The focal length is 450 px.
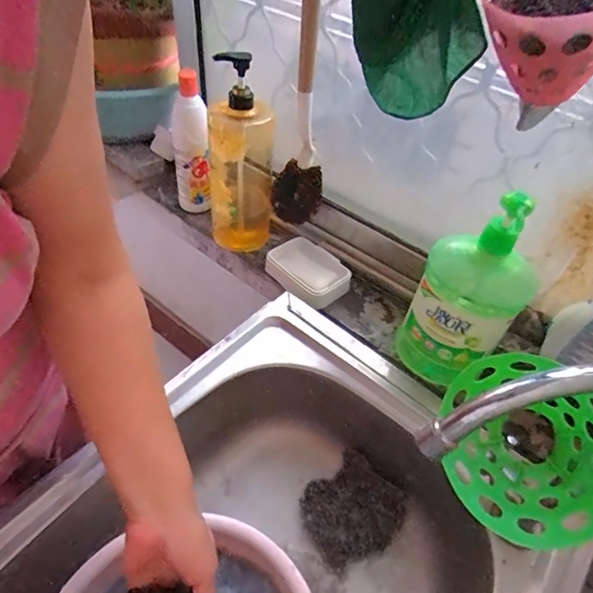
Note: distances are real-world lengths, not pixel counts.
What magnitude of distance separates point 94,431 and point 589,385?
36.5 centimetres

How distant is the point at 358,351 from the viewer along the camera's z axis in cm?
61.2

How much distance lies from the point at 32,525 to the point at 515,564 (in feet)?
1.562

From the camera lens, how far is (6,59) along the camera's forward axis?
0.212 metres

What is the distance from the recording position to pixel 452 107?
2.214 ft

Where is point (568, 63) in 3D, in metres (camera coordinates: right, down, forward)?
(0.207, -0.178, 0.346)

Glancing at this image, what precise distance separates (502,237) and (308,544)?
44.3cm

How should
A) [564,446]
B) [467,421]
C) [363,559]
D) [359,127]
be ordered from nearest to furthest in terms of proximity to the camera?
[467,421], [564,446], [363,559], [359,127]

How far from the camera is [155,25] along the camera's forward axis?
0.755 m

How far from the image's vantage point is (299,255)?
2.365ft

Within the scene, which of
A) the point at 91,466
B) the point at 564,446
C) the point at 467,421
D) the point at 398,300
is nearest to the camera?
the point at 467,421

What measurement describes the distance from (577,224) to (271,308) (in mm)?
385

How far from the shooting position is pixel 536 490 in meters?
0.379

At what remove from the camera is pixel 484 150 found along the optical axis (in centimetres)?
66.8

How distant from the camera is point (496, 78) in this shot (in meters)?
0.558

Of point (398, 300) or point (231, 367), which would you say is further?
point (398, 300)

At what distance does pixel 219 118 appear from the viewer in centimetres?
61.5

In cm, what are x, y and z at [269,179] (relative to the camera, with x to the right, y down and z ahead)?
(-4.6, -19.5, 75.4)

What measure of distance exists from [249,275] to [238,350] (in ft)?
0.656

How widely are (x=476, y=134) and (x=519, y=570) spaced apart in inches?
21.90

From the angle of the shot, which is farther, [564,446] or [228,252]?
[228,252]

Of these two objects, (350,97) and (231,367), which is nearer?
(231,367)

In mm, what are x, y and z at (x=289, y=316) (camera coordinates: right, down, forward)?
(-10, 28, 638)
